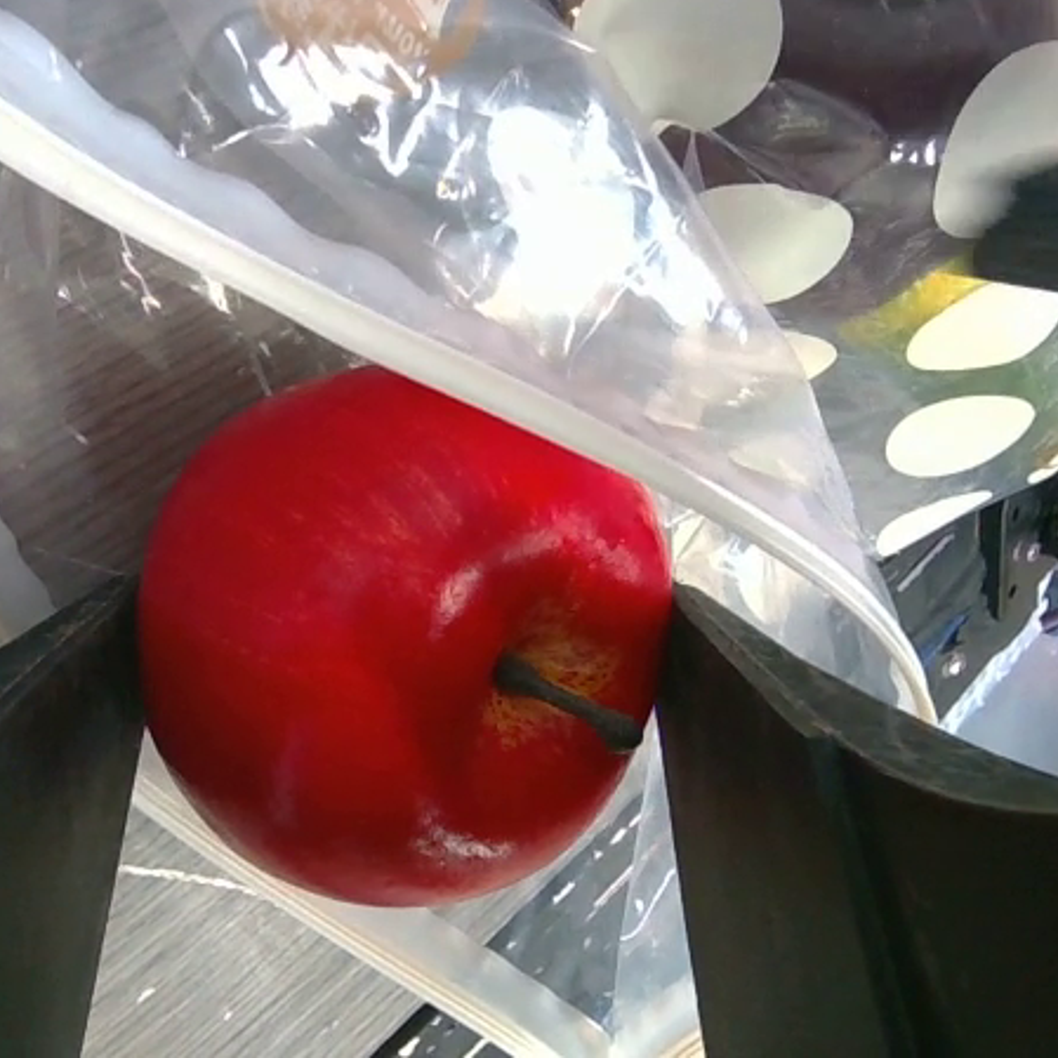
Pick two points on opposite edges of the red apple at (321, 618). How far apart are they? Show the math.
Physical size ~ 6.8 cm
Edges: (149, 545), (630, 751)
Size in the image = sqrt((630 - 149)**2 + (751 - 545)**2) = 523 px
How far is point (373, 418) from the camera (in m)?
0.113
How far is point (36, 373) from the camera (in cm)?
13.9
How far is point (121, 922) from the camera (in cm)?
17.4
